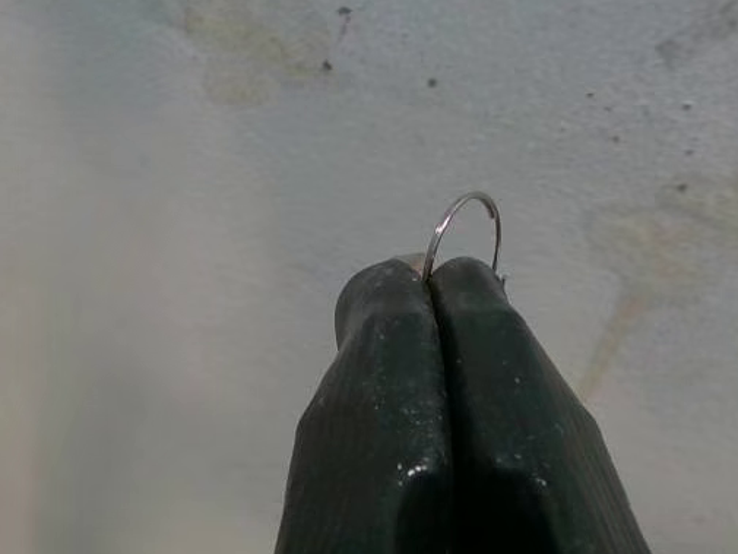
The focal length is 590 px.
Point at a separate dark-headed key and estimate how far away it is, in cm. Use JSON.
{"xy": [385, 426], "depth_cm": 5.9}
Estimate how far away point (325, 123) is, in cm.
31.3
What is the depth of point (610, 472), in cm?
6.1
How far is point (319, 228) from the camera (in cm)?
33.3
